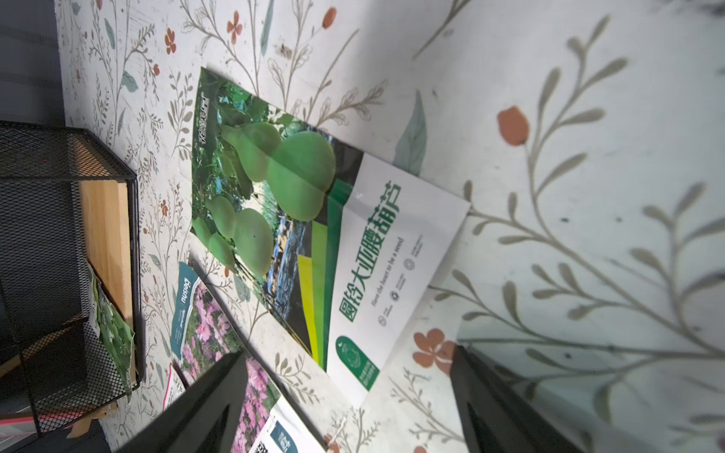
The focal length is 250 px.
how about point x=319, y=289, is it farther than 0.09 m from the camera
Write 1 for yes and 0 for no. -> 1
Seen from the camera, which is farther off, point x=287, y=307 or point x=644, y=222? -> point x=287, y=307
Depth of point x=233, y=214 from the viewer? I need it in metres. Roughly is fine. -> 0.17
